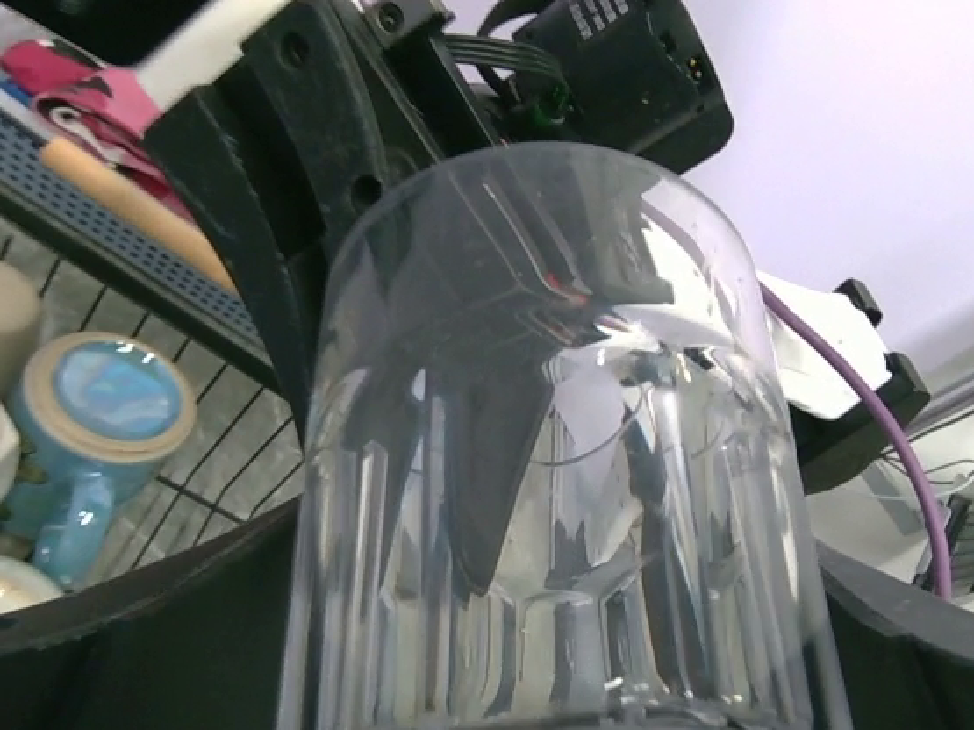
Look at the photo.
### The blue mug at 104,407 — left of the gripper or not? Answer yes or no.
Yes.

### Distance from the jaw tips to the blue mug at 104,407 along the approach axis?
Around 153 mm to go.

